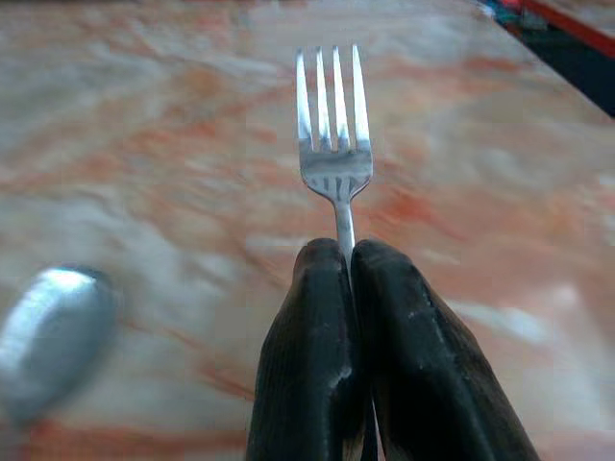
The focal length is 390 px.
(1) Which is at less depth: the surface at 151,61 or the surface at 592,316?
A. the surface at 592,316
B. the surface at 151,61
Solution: A
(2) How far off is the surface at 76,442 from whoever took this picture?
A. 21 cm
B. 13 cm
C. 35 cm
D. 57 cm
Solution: B
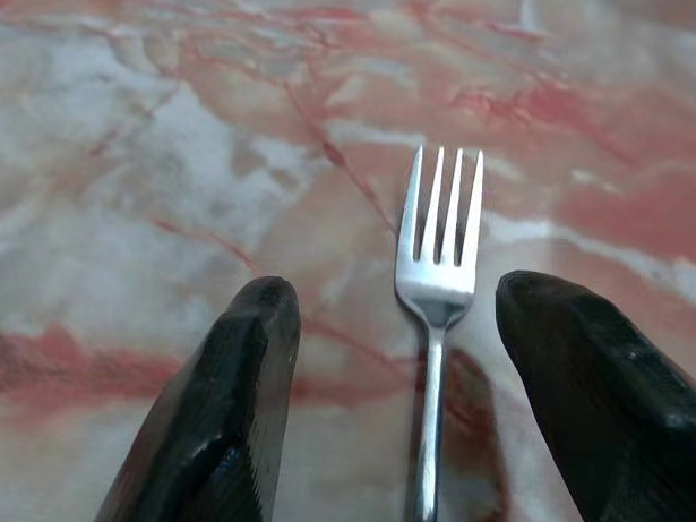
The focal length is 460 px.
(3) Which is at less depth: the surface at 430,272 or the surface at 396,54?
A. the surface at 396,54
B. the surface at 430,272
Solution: B
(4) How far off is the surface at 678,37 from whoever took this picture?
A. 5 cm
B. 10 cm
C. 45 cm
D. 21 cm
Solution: D
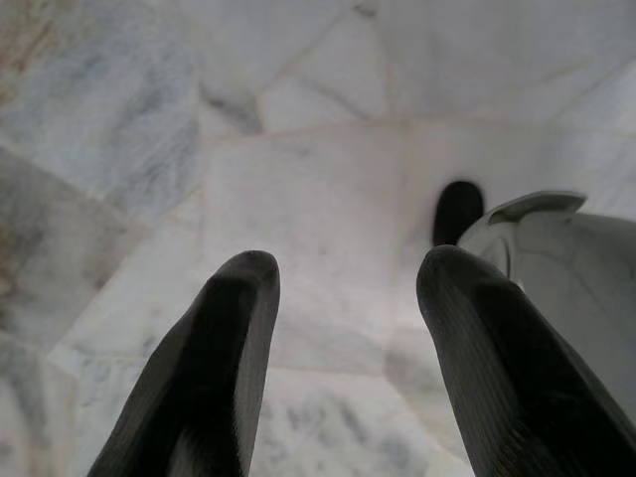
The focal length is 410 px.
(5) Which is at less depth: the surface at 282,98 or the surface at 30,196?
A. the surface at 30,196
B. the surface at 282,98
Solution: B
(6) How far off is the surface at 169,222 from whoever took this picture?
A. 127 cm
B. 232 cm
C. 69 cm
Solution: C
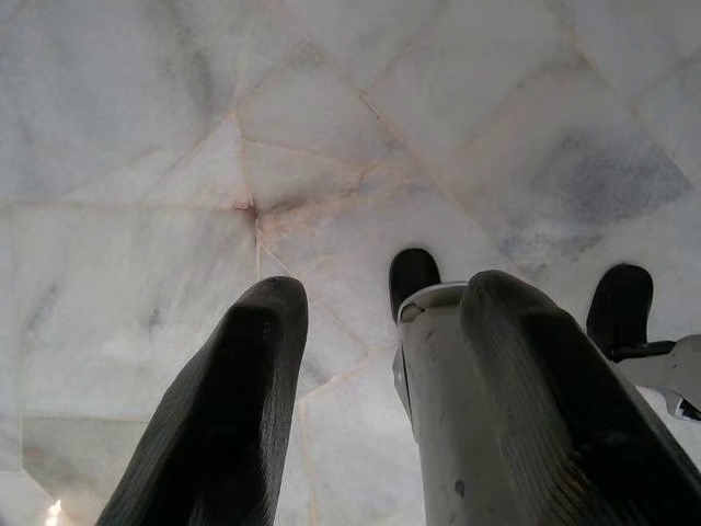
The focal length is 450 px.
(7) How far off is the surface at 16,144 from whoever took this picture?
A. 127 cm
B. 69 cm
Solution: B
